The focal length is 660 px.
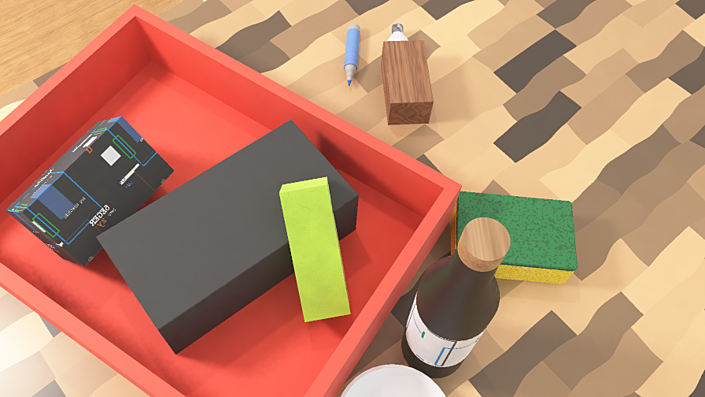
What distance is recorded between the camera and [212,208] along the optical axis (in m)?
0.586

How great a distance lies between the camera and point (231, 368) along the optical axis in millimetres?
591

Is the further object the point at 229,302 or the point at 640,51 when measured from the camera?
the point at 640,51

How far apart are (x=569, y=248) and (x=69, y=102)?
520 mm

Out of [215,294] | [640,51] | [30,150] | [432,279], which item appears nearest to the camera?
[432,279]

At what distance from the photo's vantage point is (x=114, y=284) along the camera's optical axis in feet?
2.051

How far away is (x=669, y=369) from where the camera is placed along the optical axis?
60.7cm

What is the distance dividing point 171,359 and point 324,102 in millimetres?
323

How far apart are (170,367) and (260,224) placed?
15.2 cm

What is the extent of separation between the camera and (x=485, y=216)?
634 mm

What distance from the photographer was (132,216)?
1.902 ft

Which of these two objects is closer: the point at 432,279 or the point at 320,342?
the point at 432,279

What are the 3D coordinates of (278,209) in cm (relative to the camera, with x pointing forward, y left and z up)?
(58.8, 6.6, -1.0)

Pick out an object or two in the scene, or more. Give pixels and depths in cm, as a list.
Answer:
- box (221, 235): 57.4 cm
- block (406, 83): 70.8 cm
- marker (352, 51): 75.9 cm

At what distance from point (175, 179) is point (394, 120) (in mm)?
243

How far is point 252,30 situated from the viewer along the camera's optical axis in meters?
0.790

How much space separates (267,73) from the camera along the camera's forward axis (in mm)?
759

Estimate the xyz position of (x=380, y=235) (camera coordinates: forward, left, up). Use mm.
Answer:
(660, -28, -37)
